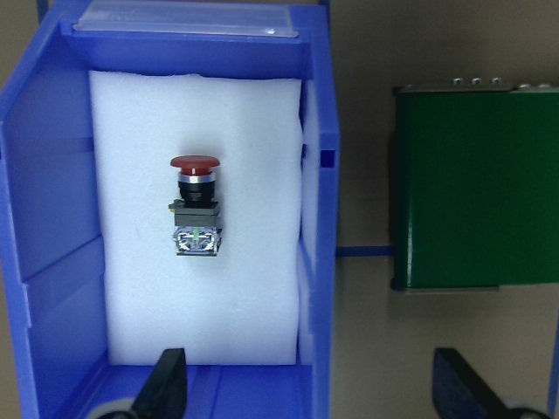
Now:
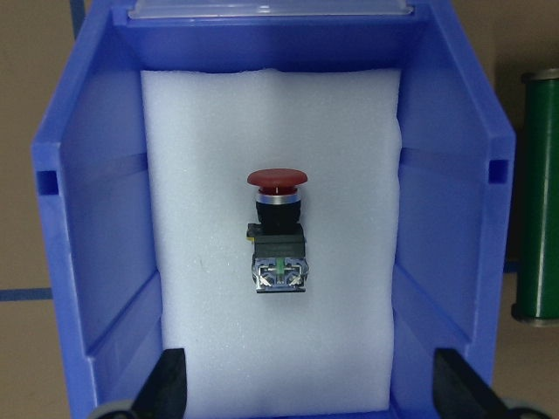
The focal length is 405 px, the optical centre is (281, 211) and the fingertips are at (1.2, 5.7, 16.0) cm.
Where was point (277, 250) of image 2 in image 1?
[193, 220]
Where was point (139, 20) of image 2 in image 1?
[82, 31]
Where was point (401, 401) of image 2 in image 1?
[302, 357]
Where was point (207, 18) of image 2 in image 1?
[138, 33]
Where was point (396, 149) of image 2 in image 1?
[298, 145]
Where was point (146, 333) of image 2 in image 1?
[85, 282]
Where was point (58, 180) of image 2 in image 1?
[1, 151]
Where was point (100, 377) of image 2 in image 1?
[33, 301]
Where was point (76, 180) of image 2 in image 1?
[20, 153]
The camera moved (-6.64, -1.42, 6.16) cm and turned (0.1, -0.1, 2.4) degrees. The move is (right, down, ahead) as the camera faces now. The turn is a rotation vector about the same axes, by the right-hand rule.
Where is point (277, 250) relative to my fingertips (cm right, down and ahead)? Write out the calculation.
Match in image 1: (193, 220)
Lens distortion: small
Without the rotation = (193, 220) rotated by (-0.1, 0.1, -2.4) degrees = (194, 224)
Parallax in x = 194 − 277 = -83 px
Pixels from centre = 194 − 281 = -87 px
Depth = (focal length × move right − pixels from centre × move ahead) / parallax = (405 × (-6.64) − (-87) × 6.16) / (-83) = (-2689.2 − (-535.92)) / (-83) = -2153.28 / (-83) = 25.9 cm
Right of the camera = (x − centre x) × depth / focal length = (277 − 281) × 25.9 / 405 = -0.3 cm
Down from the camera = (y − centre y) × depth / focal length = (250 − 211) × 25.9 / 405 = 2.5 cm
From the fingertips = (right, down, depth) − fingertips = (-0.3, 2.5, 25.9) − (1.2, 5.7, 16.0) = (-1.5, -3.2, 9.9) cm
Would the fingertips close on that exact spot? no
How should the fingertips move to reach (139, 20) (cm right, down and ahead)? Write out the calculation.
Match in image 1: (82, 31)
Lens distortion: small
Without the rotation = (82, 31) rotated by (-0.1, 0.1, -2.4) degrees = (76, 40)
Parallax in x = 76 − 139 = -63 px
Pixels from centre = 76 − 281 = -205 px
Depth = (focal length × move right − pixels from centre × move ahead) / parallax = (405 × (-6.64) − (-205) × 6.16) / (-63) = (-2689.2 − (-1262.8)) / (-63) = -1426.4 / (-63) = 22.6 cm
Right of the camera = (x − centre x) × depth / focal length = (139 − 281) × 22.6 / 405 = -7.9 cm
Down from the camera = (y − centre y) × depth / focal length = (20 − 211) × 22.6 / 405 = -10.7 cm
From the fingertips = (right, down, depth) − fingertips = (-7.9, -10.7, 22.6) − (1.2, 5.7, 16.0) = (-9.1, -16.4, 6.6) cm
Would the fingertips close on that exact spot? no
